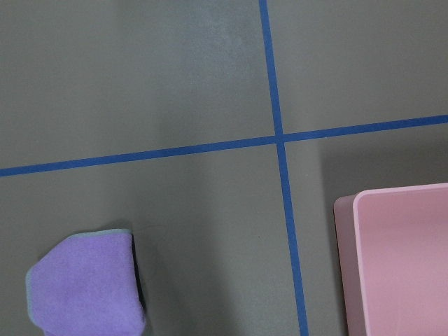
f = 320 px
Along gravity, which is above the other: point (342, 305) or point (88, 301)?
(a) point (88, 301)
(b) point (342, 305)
a
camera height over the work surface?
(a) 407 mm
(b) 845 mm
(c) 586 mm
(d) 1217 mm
a
